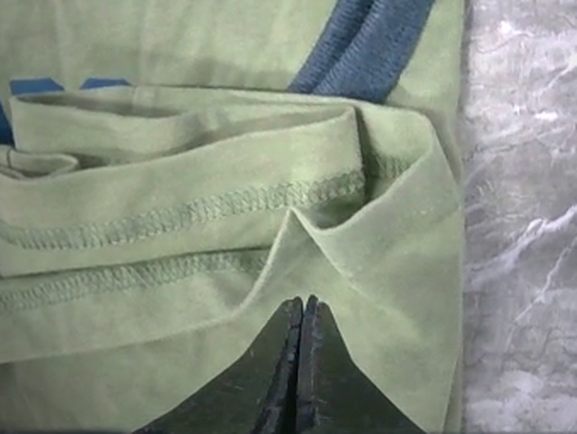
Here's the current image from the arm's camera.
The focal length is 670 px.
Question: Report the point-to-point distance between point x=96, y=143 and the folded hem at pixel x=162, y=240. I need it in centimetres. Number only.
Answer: 3

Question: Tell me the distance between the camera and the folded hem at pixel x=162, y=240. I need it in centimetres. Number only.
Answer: 18

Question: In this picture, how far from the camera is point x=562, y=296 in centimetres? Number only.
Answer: 18

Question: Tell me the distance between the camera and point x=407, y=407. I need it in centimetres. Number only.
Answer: 18

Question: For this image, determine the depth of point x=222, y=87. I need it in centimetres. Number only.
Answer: 19

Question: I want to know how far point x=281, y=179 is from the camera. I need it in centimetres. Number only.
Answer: 17

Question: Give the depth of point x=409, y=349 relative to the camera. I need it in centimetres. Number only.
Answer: 18

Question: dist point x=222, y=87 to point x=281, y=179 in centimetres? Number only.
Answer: 4

